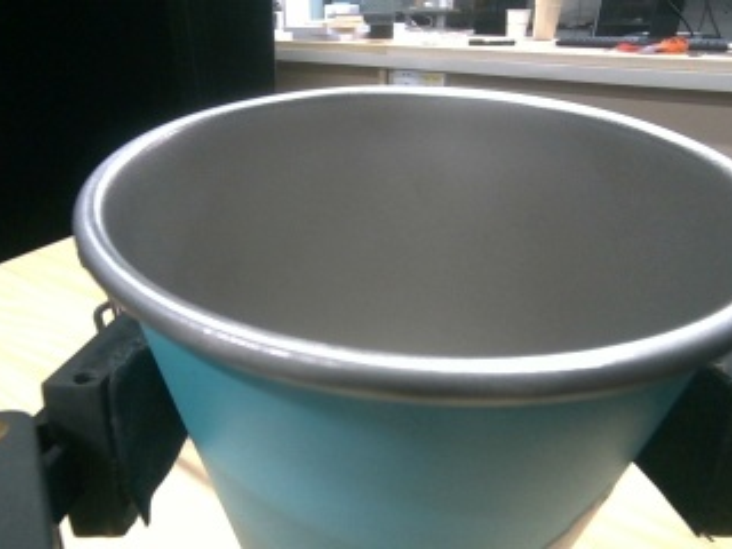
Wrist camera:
In this image, the depth of the cup at column 415, row 456 is roughly 1.9 inches.
From where the picture was taken, the point at column 261, row 213 is about 4.5 inches away.
The photo places the point at column 335, row 46 at a depth of 66.2 inches.
